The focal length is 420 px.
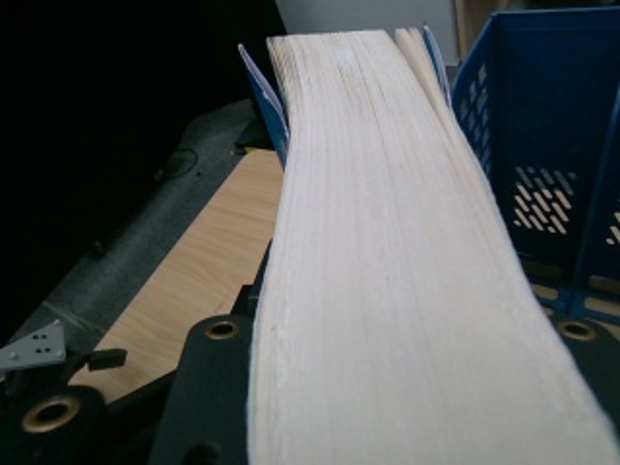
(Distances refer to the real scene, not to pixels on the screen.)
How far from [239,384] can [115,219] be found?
5.900 ft

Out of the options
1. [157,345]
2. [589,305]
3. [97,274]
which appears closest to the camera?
[589,305]

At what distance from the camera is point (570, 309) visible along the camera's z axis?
1.279 ft

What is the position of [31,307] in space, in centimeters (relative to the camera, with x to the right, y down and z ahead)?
(-96.4, 26.0, 151.6)

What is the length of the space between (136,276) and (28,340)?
1.232 metres

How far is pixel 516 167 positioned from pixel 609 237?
0.110m

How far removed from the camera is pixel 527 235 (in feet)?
1.338

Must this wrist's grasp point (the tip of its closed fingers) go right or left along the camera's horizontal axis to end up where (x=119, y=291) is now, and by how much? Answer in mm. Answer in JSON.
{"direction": "left", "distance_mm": 705}

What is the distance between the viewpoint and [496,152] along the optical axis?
344 millimetres

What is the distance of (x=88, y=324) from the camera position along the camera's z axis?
4.980 feet

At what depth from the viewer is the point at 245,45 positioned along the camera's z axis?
4.917 ft

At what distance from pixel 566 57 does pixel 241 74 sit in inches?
59.63

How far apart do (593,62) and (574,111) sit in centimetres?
3.8

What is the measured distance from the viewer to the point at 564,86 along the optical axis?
27.6cm

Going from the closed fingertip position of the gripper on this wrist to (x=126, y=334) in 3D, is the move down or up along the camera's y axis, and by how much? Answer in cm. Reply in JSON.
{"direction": "down", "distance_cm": 13.3}

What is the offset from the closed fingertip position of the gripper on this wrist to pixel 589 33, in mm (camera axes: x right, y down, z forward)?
(155, -128, 133)

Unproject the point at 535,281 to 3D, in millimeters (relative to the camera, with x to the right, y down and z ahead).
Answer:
(236, 52, 424)

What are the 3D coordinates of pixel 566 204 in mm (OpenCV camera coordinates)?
(225, -25, 354)

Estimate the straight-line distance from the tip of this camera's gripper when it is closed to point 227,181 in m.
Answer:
0.634

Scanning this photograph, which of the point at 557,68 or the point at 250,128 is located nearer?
the point at 557,68

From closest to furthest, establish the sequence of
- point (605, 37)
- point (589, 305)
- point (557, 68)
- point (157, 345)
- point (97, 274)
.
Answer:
1. point (605, 37)
2. point (557, 68)
3. point (589, 305)
4. point (157, 345)
5. point (97, 274)

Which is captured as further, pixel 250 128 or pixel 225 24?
pixel 250 128

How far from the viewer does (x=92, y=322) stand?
151.9cm

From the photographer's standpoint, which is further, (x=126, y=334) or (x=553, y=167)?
(x=126, y=334)

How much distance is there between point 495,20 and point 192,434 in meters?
0.302

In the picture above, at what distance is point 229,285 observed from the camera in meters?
0.577

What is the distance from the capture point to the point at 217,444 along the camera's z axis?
0.052 m
